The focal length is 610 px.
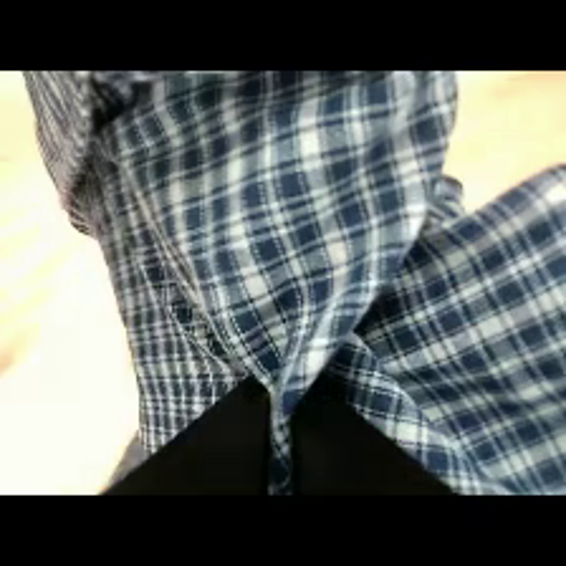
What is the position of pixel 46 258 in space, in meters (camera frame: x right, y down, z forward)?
(-0.164, -0.026, 0.460)

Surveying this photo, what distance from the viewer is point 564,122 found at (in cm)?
49.0

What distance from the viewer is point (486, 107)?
1.603 feet

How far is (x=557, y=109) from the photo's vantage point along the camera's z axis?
0.49 meters

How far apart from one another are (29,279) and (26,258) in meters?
0.02

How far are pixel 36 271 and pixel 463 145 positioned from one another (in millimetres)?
346

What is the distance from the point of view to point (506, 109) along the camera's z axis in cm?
48.9

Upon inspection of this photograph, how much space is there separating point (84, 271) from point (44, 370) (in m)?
0.08

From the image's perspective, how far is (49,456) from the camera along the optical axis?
427mm

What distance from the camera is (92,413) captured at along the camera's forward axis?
436mm

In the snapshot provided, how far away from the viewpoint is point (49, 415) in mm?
433

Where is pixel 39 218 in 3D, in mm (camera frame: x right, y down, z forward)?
(-173, -57, 466)

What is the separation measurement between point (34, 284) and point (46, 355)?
55 mm

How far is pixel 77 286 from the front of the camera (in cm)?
45.6

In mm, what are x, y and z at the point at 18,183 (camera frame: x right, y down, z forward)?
(-190, -85, 472)

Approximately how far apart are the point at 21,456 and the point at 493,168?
0.41 meters

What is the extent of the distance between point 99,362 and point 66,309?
4.8 centimetres

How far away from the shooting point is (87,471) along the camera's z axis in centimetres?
42.7
